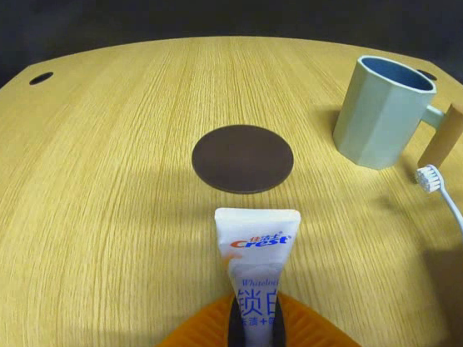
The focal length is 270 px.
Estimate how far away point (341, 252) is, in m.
0.17
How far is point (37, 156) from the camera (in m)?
0.21
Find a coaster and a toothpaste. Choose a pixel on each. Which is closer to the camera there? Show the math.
Coaster: pixel (242, 158), depth: about 22.7 cm
Toothpaste: pixel (256, 269), depth: about 13.3 cm
Depths: 13.3 < 22.7
Closer: toothpaste
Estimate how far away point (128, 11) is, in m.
0.33
